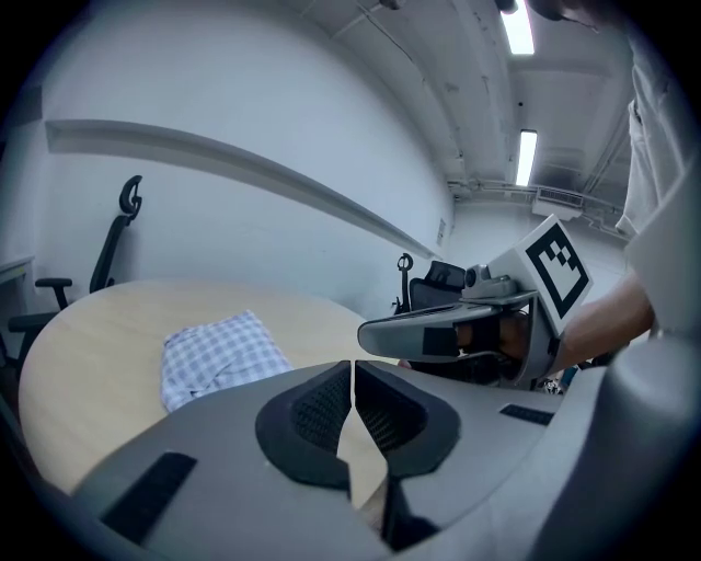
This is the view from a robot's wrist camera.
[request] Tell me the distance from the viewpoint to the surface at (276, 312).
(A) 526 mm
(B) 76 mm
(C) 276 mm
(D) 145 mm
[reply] (A)
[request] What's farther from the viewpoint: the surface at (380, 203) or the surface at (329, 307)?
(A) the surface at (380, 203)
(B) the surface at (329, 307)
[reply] (A)
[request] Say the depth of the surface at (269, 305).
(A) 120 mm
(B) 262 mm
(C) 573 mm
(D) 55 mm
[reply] (C)
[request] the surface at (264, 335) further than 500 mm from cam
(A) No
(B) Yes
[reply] (A)
